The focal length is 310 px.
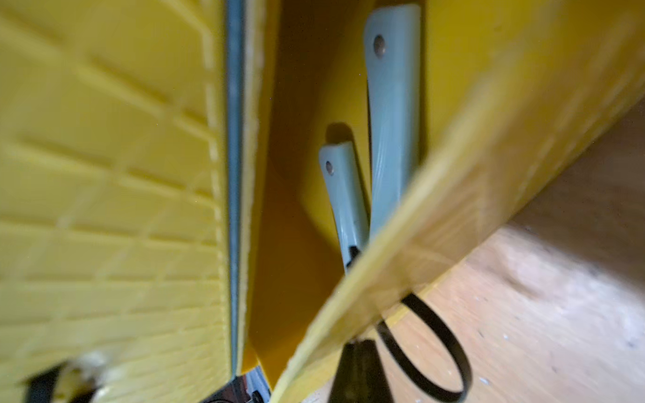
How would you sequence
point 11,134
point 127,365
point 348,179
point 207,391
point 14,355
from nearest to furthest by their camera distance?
point 11,134
point 14,355
point 127,365
point 348,179
point 207,391

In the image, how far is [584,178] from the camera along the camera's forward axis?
7.3 centimetres

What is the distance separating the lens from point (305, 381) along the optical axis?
4.82 inches

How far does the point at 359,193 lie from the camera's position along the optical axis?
126 millimetres

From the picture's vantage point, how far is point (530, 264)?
0.303 ft

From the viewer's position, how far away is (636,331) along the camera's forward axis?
0.074 meters

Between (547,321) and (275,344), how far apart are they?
12.5 cm

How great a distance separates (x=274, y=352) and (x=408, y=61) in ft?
0.474

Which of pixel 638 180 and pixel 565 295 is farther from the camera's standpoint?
pixel 565 295

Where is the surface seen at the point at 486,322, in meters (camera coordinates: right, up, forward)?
(0.061, -0.042, 0.114)

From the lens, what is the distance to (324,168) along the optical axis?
130 mm

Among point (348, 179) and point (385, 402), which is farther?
point (348, 179)

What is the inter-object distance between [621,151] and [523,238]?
35 millimetres

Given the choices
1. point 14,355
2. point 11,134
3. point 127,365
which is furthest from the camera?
point 127,365

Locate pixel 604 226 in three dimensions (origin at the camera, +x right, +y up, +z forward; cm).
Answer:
(7.0, -0.6, 7.3)

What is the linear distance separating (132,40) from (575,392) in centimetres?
13.6

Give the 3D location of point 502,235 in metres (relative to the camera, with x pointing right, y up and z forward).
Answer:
(0.058, -0.010, 0.097)

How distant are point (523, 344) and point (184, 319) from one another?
0.348ft

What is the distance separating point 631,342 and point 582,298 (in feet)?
0.043

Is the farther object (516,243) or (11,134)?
(516,243)

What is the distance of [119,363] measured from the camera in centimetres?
8.1

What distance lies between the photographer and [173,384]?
0.373 ft

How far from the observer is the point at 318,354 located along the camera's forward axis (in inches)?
3.72
